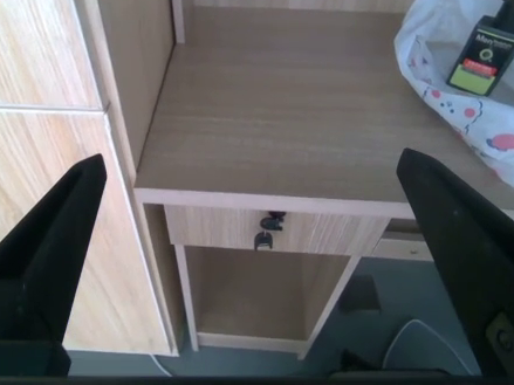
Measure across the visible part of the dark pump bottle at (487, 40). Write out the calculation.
Actual span ≈ 6.3 cm
Edges: (473, 31), (513, 57)
Apparent span = √((513 − 473)² + (57 − 31)²) = 48 px
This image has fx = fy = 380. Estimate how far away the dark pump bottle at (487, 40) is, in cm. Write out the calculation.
Distance from the camera = focal length × actual span ÷ apparent span = 380 × 6.3 ÷ 48 = 49.9 cm
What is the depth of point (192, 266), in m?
0.707
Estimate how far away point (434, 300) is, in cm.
109.3
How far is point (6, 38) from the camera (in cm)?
31.8
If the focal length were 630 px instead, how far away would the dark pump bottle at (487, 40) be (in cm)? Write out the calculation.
Distance from the camera = focal length × actual span ÷ apparent span = 630 × 6.3 ÷ 48 = 82.7 cm
